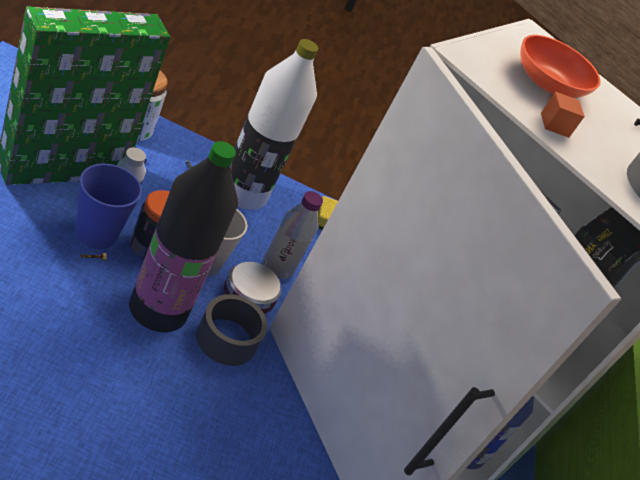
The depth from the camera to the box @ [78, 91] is 1.28 metres.
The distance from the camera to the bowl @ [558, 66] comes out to 1.10 metres.
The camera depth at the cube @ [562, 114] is 0.98 metres.
